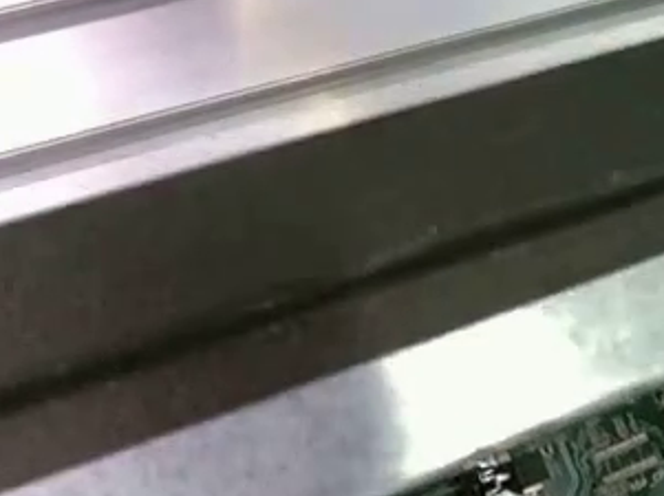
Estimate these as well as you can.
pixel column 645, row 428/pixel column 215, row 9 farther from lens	Pixel column 215, row 9
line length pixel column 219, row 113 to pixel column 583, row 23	111 millimeters
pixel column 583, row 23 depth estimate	260 millimeters
